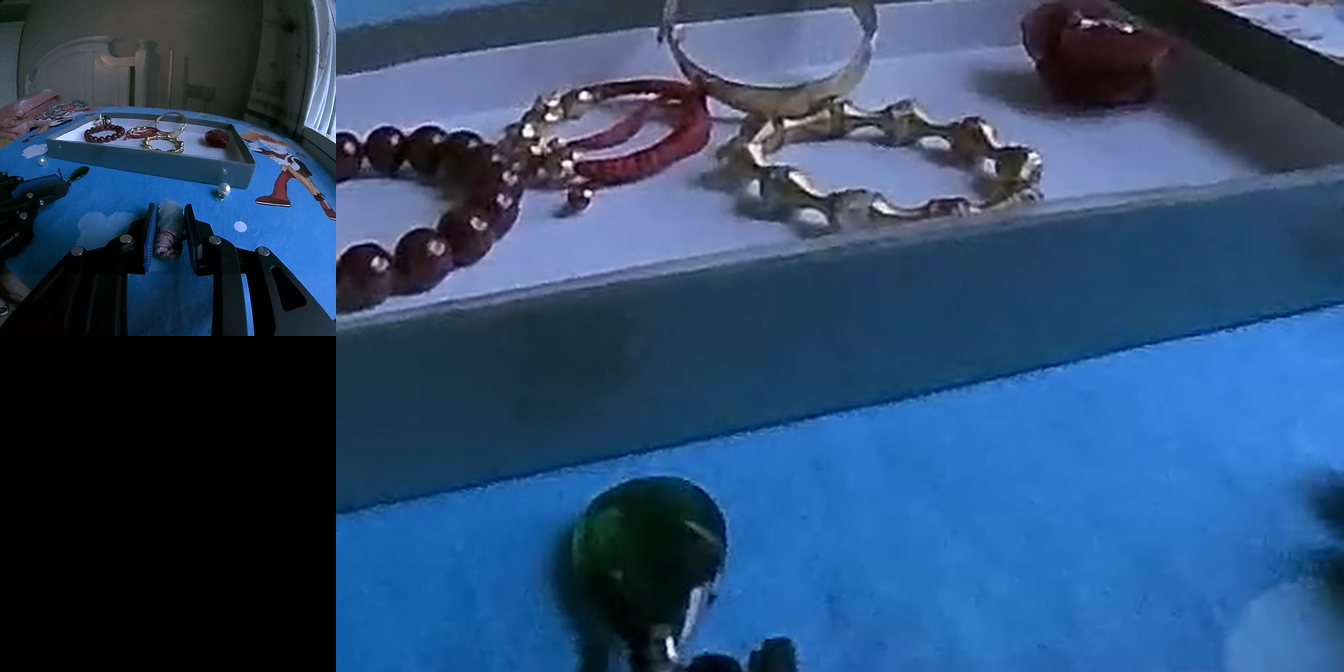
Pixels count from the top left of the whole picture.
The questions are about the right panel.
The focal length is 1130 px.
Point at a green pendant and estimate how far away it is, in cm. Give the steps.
Location: (649, 533)
Endpoints: (596, 623), (704, 490)
Size in the image = √((704 - 596)² + (623 - 490)²) = 171 px
Real size ≈ 2.3 cm
Depth = focal length · real size / size in the image = 1130 · 2.3 / 171 = 15.2 cm
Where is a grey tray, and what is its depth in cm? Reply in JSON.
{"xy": [695, 351], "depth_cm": 16.9}
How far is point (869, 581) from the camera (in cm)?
15.2
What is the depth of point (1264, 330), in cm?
20.1
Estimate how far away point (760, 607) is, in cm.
14.9
